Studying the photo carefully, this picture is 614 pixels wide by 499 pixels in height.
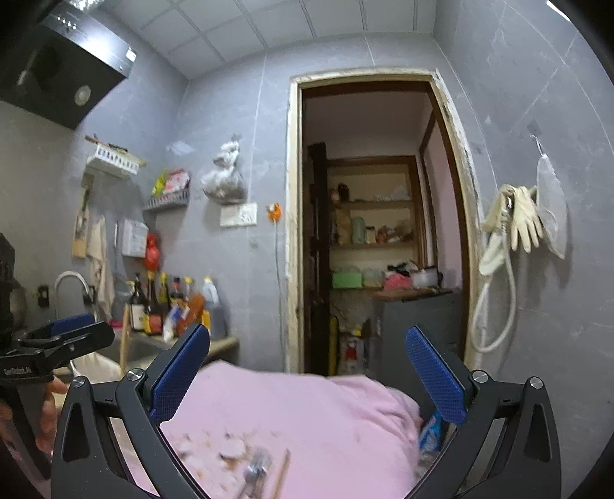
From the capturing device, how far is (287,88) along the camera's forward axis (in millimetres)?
954

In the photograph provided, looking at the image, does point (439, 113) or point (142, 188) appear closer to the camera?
point (439, 113)

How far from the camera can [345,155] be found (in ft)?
6.917

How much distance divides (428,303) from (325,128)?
1697 millimetres

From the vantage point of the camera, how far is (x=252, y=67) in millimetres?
1028

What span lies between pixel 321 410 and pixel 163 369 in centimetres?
40.3

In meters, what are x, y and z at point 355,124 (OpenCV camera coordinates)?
(0.452, -1.174, 1.845)

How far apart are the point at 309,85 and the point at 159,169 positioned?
92.5cm

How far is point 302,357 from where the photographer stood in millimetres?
875

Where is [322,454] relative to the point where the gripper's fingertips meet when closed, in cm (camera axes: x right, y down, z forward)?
(2.4, 25.0, 12.3)

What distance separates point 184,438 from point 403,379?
1.128m

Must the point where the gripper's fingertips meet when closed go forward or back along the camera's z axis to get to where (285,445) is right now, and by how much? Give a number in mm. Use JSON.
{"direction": "forward", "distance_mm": 148}

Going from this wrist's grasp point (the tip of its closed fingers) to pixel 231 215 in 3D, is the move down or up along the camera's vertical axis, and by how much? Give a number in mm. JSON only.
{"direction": "up", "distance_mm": 209}

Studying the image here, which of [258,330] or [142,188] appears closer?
[258,330]

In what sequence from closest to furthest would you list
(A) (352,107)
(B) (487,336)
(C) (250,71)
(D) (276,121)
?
(B) (487,336), (D) (276,121), (C) (250,71), (A) (352,107)

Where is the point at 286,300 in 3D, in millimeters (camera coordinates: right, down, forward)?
(-66, 165, 874)

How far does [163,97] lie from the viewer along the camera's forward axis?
0.991 m

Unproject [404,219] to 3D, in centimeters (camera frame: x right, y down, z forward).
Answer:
(94.0, -34.8, 207.2)

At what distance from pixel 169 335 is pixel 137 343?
0.500ft

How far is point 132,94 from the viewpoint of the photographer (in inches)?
30.14

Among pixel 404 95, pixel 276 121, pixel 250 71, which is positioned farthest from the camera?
pixel 404 95

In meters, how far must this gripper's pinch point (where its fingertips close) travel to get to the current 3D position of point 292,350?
0.799

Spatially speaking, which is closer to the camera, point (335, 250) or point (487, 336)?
point (487, 336)

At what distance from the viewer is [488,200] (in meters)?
0.690

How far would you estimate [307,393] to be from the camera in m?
0.440

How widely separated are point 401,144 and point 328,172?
79.5 cm

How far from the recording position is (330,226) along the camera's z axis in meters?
2.082
